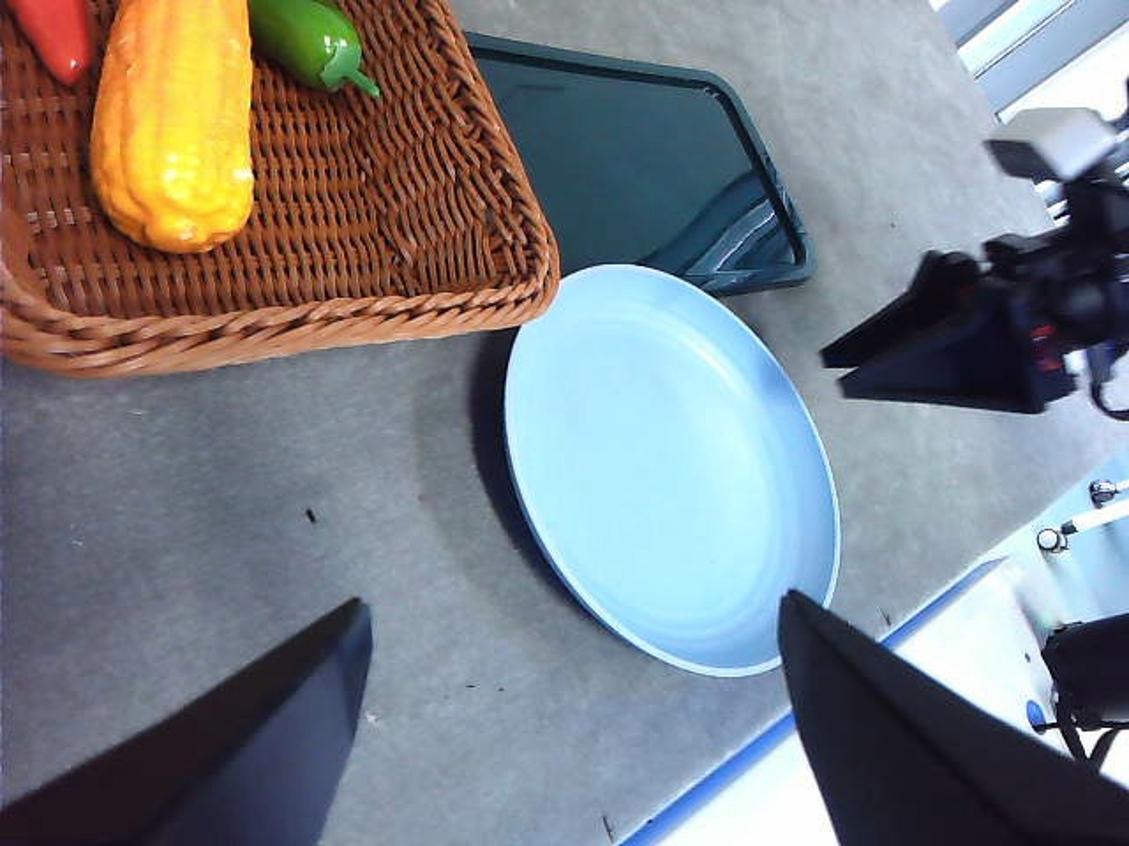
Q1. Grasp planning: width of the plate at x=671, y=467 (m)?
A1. My estimate is 0.199 m.

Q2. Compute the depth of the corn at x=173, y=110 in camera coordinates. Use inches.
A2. Estimated at 9.9 in.

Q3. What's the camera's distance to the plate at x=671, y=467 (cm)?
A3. I'd estimate 39.8 cm.

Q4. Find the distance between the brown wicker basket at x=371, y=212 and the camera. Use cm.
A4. I'd estimate 34.3 cm.

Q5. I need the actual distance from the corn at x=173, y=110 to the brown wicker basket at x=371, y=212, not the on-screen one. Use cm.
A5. Close to 10.0 cm.

